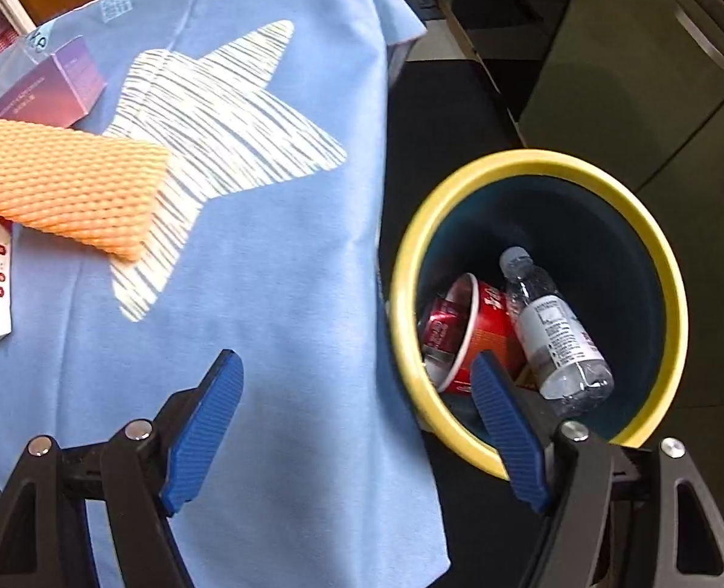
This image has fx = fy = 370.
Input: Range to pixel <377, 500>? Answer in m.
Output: 0.173 meters from the camera.
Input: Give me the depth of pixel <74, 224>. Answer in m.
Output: Its depth is about 0.158 meters.
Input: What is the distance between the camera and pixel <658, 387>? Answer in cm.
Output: 20.6 centimeters from the camera.
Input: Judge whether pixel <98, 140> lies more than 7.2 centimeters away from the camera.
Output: yes
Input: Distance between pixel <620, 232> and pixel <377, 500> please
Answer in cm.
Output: They're about 27.5 centimeters apart.
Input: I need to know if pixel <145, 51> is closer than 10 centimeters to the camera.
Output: no
